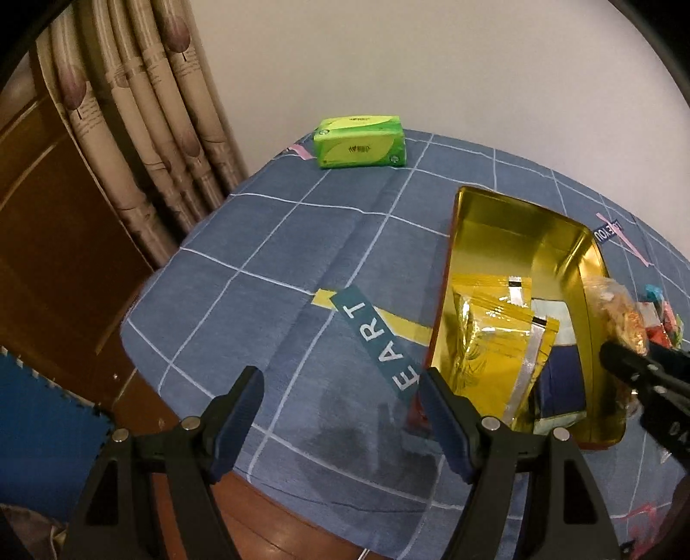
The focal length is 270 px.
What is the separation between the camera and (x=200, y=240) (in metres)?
0.323

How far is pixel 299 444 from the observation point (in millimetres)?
169

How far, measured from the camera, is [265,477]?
0.155 meters

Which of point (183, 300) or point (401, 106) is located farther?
point (401, 106)

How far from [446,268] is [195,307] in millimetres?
249

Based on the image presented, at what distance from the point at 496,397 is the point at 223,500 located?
0.766 meters

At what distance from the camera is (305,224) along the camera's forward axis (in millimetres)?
307

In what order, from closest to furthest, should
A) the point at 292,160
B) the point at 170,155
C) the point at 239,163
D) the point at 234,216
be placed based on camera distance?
the point at 234,216 → the point at 292,160 → the point at 170,155 → the point at 239,163

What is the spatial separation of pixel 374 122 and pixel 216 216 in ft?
0.922

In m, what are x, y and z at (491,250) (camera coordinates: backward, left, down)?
(-0.251, -0.164, -0.050)

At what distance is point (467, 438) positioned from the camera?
64 millimetres

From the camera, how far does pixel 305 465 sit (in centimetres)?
16.0

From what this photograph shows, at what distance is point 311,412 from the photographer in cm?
18.3

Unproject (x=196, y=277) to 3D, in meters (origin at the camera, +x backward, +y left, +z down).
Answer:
(-0.283, 0.171, -0.023)

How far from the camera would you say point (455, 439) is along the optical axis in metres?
0.069

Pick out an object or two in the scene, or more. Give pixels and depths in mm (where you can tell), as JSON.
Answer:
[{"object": "yellow packets", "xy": [496, 340], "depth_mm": 153}, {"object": "curtain", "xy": [142, 129], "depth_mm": 429}, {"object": "twist bag", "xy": [621, 315]}, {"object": "tin", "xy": [526, 233], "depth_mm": 251}]

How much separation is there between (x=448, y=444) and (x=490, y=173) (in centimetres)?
42.0

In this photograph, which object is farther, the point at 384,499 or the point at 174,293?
the point at 174,293
